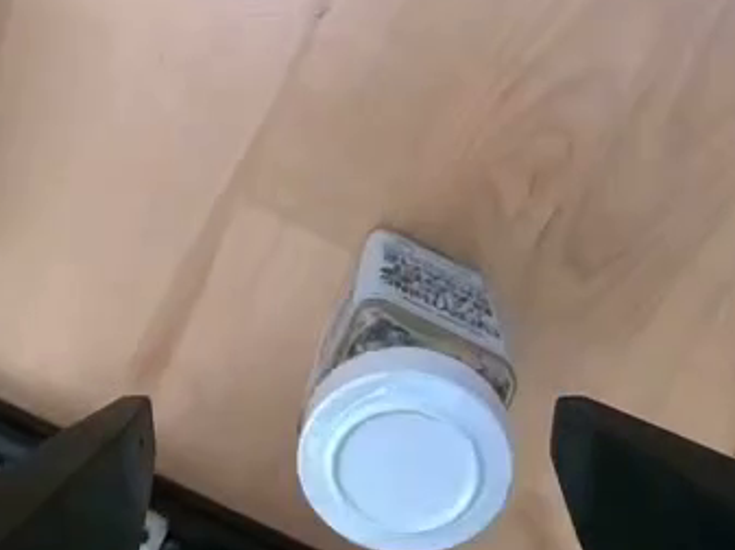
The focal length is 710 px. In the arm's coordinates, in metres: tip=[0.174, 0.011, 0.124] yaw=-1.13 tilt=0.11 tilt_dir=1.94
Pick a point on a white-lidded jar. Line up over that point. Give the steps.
White-lidded jar: at (411, 441)
Spot straight below the gripper: (357, 313)
Offset right in the picture ~ 0.012 m
Offset up in the picture ~ -0.019 m
Picture right, in the arm's axes = (cos(yaw), sin(yaw)) = (cos(-1.13), sin(-1.13)) = (0.427, -0.904)
Picture up, in the arm's axes = (-sin(yaw), cos(yaw)) = (0.904, 0.427)
Move = offset right * picture right + offset up * picture up = 0.012 * (0.427, -0.904) + (-0.019) * (0.904, 0.427) = (-0.012, -0.019) m
New position = tip + move = (0.174, 0.011) + (-0.012, -0.019) = (0.162, -0.008) m
Distance to move = sqrt((-0.012)**2 + (-0.019)**2) = 0.022 m
Lined up to begin with (within 0.02 m)? 0.022 >= 0.02, so no
